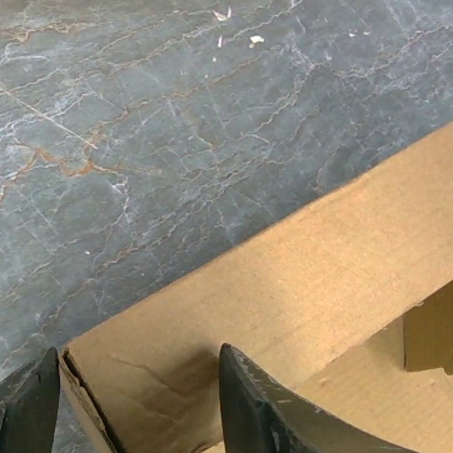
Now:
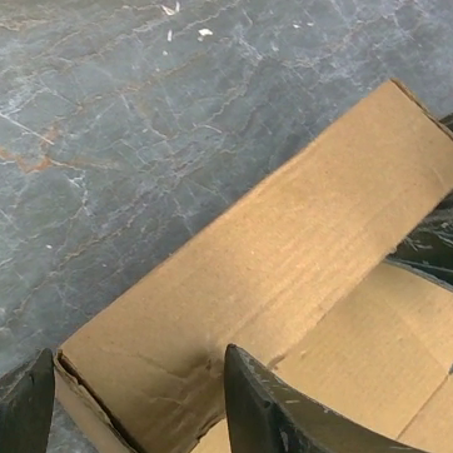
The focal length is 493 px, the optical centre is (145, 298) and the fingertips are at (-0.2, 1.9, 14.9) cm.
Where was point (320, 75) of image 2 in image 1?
[375, 86]
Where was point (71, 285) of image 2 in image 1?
[109, 293]
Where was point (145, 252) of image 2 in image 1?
[185, 262]
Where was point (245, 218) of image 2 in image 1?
[280, 243]
